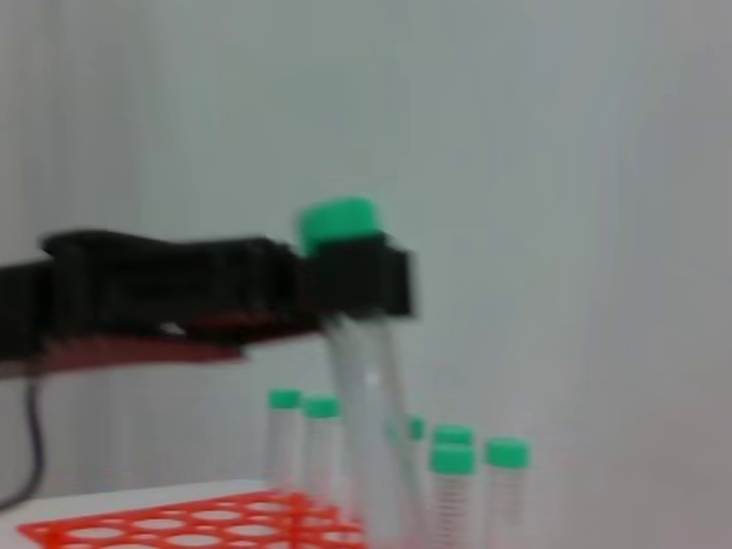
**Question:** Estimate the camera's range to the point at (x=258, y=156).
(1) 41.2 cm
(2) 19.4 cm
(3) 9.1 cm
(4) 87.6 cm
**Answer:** (4)

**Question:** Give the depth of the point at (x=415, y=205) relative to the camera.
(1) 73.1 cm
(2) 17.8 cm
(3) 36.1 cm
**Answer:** (1)

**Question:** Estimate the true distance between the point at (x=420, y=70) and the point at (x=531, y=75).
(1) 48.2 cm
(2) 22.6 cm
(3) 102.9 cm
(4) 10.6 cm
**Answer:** (4)

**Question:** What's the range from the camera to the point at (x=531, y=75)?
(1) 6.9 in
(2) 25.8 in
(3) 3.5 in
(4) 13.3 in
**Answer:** (2)

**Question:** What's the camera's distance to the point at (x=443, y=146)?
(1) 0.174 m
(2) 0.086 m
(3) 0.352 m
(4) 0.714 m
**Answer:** (4)

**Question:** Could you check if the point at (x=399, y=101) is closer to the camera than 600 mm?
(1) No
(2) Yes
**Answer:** (1)

